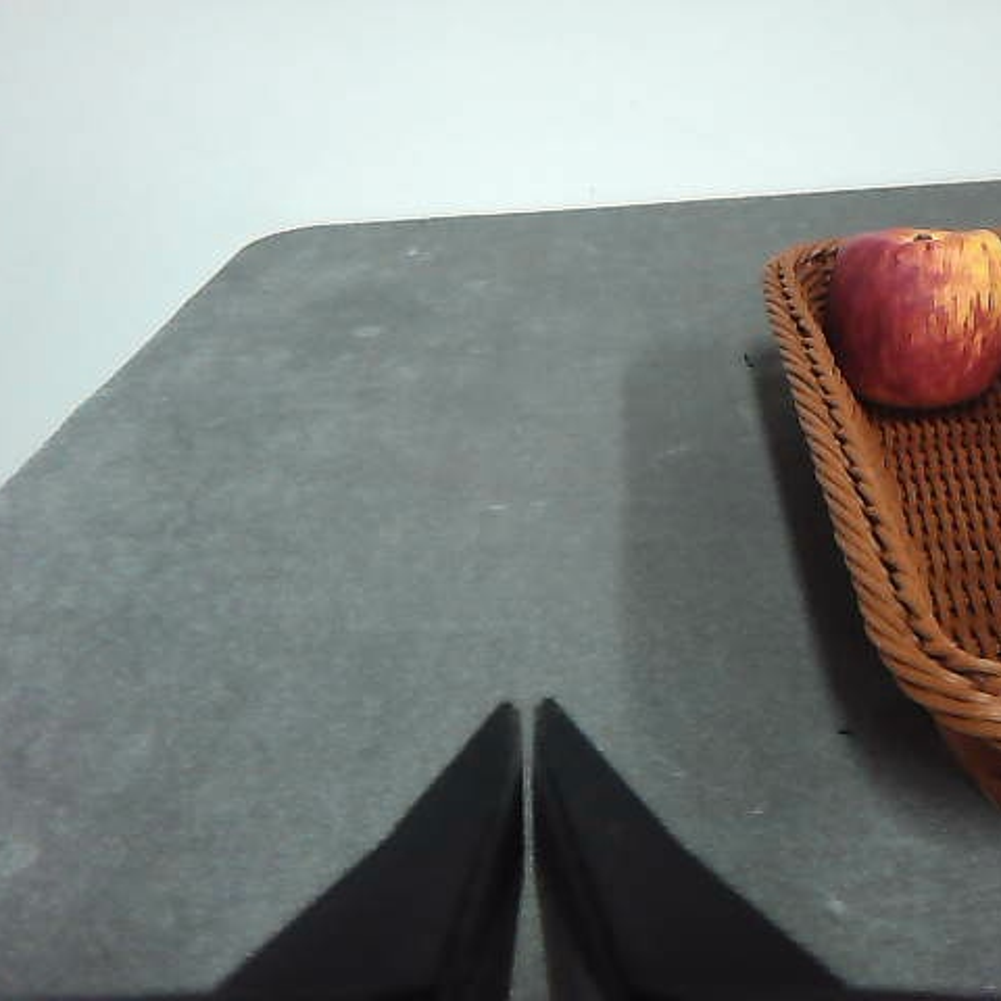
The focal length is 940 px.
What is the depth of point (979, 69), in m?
0.644
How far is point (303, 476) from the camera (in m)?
0.415
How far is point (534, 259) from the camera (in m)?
0.638
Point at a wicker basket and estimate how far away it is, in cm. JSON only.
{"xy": [974, 511], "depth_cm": 33.1}
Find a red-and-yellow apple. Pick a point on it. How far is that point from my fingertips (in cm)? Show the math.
Where the fingertips would meet: at (536, 729), depth ≈ 12.3 cm
Red-and-yellow apple: at (918, 297), depth ≈ 35.4 cm
Ahead = object depth - fingertip depth = 35.4 - 12.3 = 23.1 cm
Right of the fingertips ≈ 14.4 cm
Down from the fingertips ≈ -10.6 cm
Distance = sqrt(ahead^2 + right^2 + down^2) = sqrt(23.1^2 + 14.4^2 + (-10.6)^2) = 29.2 cm
